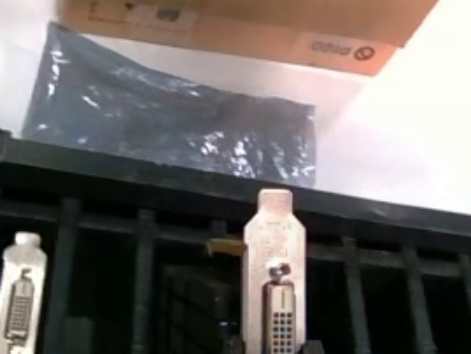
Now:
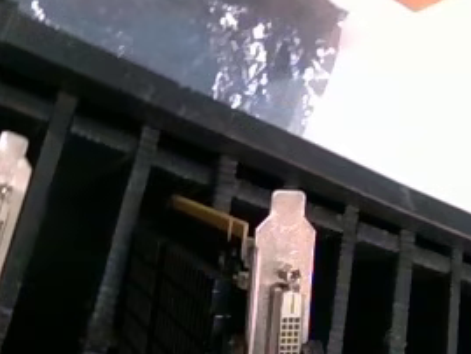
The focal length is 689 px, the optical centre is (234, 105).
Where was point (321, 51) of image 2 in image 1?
[300, 147]
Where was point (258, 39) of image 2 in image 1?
[240, 155]
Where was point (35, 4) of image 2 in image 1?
hidden
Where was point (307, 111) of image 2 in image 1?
hidden
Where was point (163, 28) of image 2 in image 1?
hidden
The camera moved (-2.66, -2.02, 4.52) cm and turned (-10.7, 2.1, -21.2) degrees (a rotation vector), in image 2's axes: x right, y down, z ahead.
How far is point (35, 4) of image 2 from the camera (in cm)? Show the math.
Same point in image 1: hidden, so can't triangulate
Depth by eye ≈ 42.0 cm
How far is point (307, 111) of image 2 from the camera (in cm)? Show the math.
Same point in image 1: hidden, so can't triangulate
Depth by eye ≈ 51.3 cm
